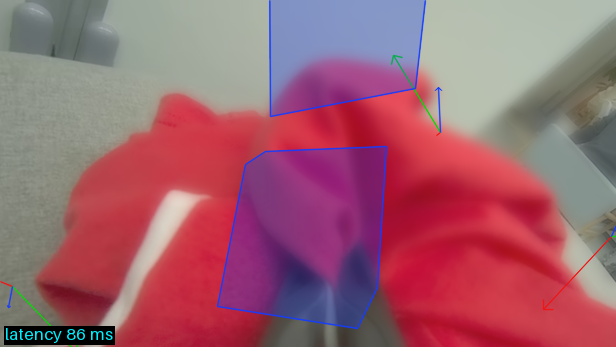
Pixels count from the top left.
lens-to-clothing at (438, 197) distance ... 102 mm
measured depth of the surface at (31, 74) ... 225 mm
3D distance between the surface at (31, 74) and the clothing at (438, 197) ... 244 mm
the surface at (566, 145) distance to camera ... 2245 mm
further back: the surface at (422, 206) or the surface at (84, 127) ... the surface at (84, 127)
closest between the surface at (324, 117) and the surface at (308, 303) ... the surface at (308, 303)
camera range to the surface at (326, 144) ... 98 mm
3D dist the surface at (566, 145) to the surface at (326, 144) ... 2686 mm
